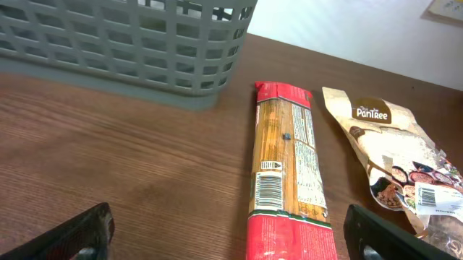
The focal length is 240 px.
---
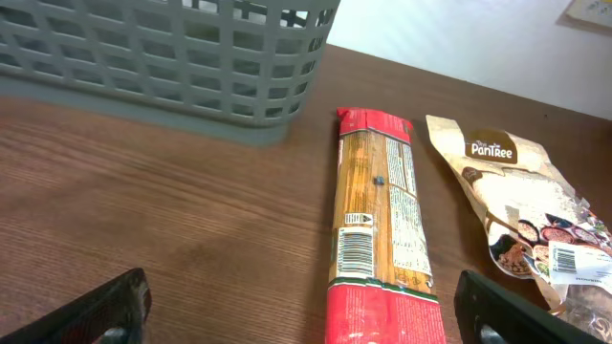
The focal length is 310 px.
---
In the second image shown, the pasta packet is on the right.
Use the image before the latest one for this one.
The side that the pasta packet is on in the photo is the right.
